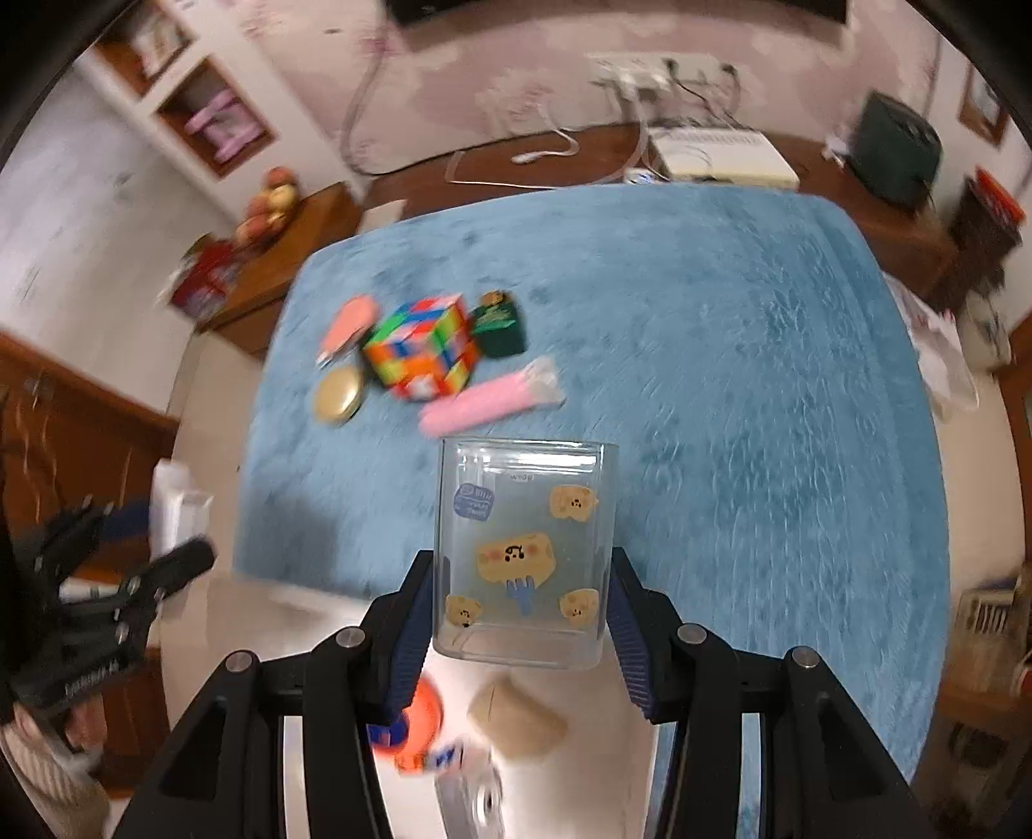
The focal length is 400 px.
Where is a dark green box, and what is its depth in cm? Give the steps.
Location: (501, 326)
Endpoints: (470, 331), (522, 319)
Apparent size = sqrt((522 - 470)^2 + (331 - 319)^2) = 53 px
Physical size ≈ 3.8 cm
Depth = focal length * physical size / apparent size = 400 * 3.8 / 53 = 28.7 cm
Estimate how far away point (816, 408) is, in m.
0.23
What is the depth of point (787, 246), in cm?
26.3
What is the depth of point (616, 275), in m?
0.30
